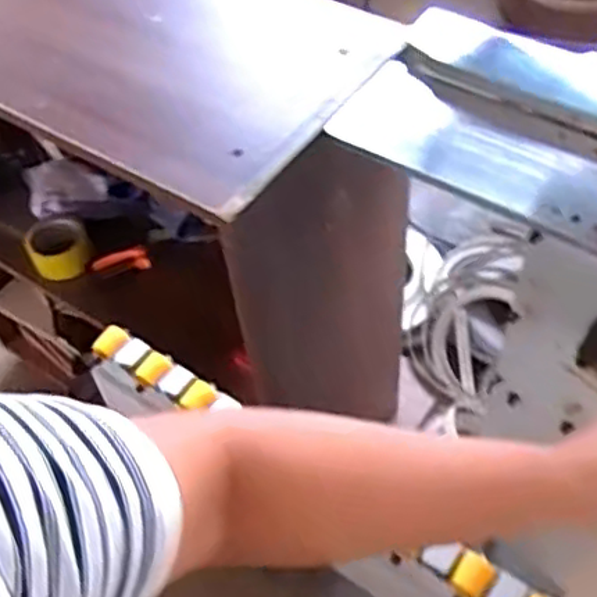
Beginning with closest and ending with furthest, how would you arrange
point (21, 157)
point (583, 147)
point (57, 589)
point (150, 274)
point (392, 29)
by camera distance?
1. point (57, 589)
2. point (583, 147)
3. point (392, 29)
4. point (150, 274)
5. point (21, 157)

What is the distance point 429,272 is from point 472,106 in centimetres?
91.1

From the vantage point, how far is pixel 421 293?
5.347 ft

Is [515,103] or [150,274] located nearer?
[515,103]

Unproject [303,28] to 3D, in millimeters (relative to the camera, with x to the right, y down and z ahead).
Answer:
(5, -304, 899)

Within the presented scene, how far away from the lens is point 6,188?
1.356 meters

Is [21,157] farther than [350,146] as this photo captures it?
Yes

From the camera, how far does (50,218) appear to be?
1247 millimetres

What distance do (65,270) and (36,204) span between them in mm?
118

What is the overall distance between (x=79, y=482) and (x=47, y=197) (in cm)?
105.0

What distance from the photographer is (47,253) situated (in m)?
1.247

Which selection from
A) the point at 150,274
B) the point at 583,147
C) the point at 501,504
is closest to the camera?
the point at 501,504

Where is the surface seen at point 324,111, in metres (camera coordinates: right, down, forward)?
(0.026, -0.189, 0.806)

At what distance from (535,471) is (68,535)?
0.264m

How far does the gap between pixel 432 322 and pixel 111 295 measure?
68.0 centimetres

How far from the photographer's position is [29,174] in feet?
4.133

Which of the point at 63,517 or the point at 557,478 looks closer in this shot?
the point at 63,517

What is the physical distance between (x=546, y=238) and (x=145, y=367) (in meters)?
0.382

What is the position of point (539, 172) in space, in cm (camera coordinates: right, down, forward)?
(22.7, -11.8, 74.7)

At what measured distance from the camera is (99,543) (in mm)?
279

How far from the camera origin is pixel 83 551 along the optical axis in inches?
10.65

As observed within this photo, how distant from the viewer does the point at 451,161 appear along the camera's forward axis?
768 millimetres

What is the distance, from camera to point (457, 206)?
6.058 ft
